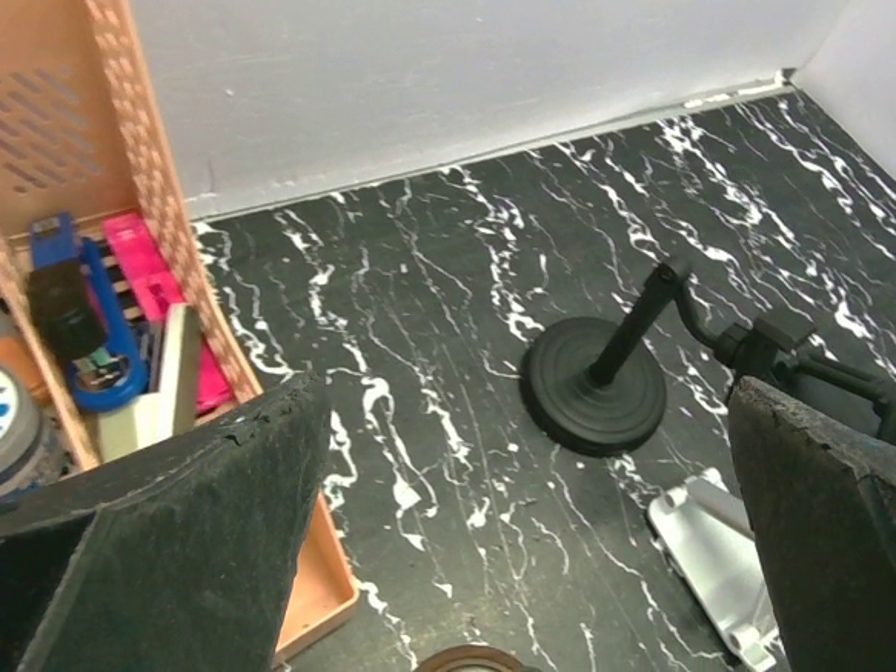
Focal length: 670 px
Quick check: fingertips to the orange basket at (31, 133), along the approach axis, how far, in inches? 9.4 in
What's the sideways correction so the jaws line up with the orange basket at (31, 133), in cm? 29.2 cm left
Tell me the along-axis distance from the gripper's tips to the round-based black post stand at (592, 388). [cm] 18.5 cm
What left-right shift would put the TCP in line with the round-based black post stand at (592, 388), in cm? 4.2 cm right
